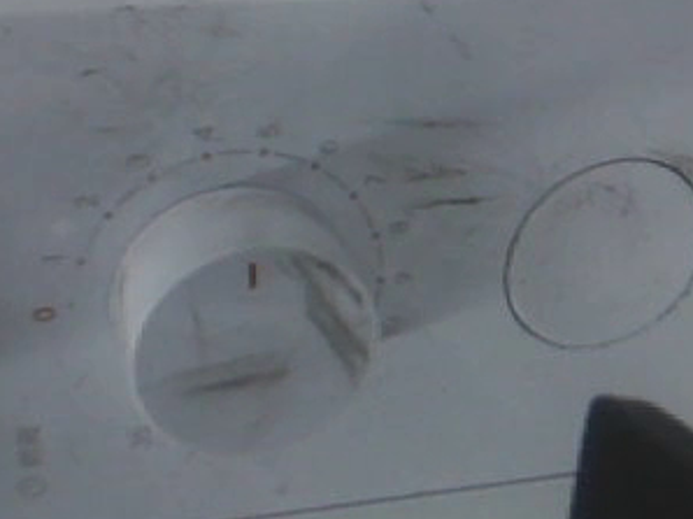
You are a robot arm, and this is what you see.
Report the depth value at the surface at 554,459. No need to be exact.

22 cm

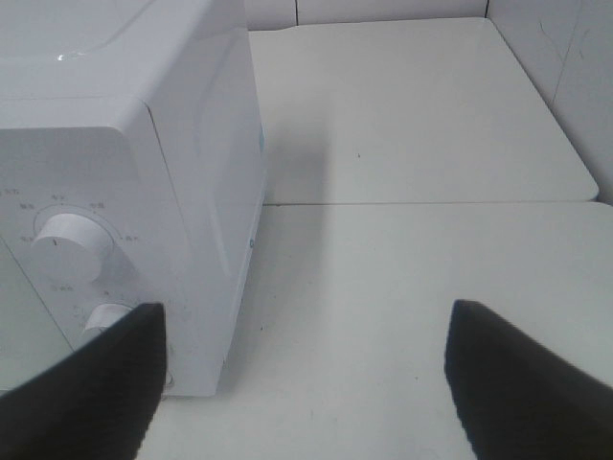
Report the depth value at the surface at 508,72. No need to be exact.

80 cm

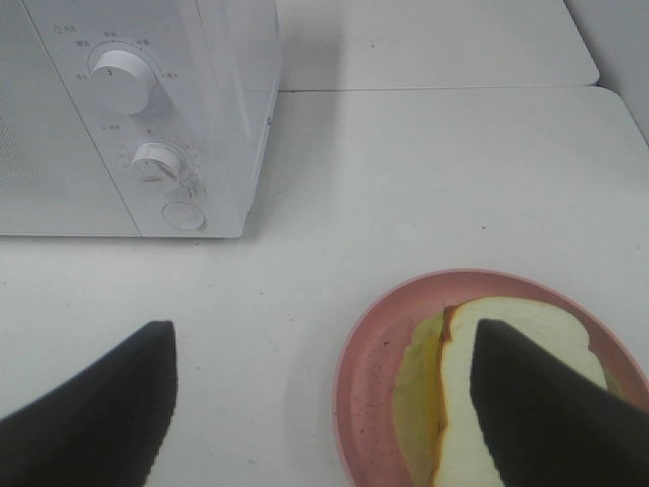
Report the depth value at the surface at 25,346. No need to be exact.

41 cm

